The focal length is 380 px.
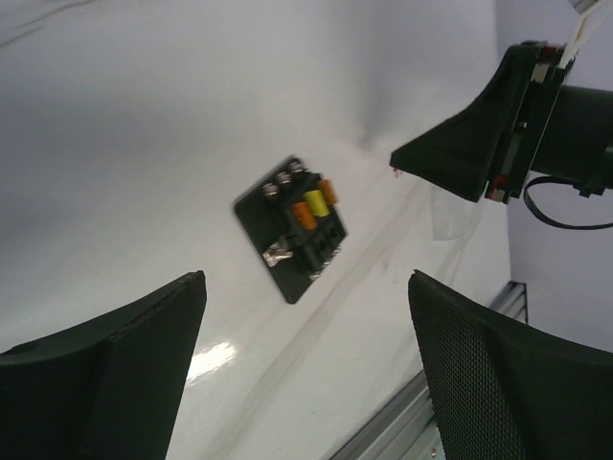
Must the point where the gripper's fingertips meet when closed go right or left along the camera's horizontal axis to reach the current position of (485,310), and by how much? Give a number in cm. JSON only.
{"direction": "right", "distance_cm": 5.5}

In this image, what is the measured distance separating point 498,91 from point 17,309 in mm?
283

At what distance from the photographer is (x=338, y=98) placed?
314mm

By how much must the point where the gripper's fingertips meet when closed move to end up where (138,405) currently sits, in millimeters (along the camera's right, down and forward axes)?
(-36, 26, -56)

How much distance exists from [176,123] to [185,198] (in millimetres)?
43

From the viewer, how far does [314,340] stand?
293 millimetres

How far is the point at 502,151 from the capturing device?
24.5cm

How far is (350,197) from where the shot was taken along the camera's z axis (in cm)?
32.5

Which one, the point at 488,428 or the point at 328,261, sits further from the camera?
the point at 328,261

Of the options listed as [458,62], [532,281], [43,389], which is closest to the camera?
[43,389]

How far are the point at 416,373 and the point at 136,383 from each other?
381 mm

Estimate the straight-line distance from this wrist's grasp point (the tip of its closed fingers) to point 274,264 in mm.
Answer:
107

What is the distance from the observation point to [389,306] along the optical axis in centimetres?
37.2

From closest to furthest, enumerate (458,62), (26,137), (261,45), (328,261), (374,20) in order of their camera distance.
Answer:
1. (26,137)
2. (261,45)
3. (328,261)
4. (374,20)
5. (458,62)

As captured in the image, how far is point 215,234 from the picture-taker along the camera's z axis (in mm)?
229

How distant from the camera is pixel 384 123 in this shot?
36.6 cm

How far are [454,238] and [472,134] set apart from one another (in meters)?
0.239

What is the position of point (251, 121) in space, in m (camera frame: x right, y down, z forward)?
(-0.037, -0.073, 0.248)

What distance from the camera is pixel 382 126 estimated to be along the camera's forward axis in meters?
0.364

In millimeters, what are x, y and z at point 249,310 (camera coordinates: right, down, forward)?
(-38, 52, 248)

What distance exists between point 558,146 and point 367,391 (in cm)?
25.2

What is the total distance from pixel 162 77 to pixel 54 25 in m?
0.051

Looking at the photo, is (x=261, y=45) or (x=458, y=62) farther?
(x=458, y=62)

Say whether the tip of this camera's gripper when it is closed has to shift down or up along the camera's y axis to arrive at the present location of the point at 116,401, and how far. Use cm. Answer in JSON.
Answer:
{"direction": "down", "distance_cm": 2.0}

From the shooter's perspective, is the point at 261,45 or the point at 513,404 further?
the point at 261,45

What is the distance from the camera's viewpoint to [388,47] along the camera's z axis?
0.372 meters

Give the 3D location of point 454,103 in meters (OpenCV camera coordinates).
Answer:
(0.195, -0.168, 0.491)
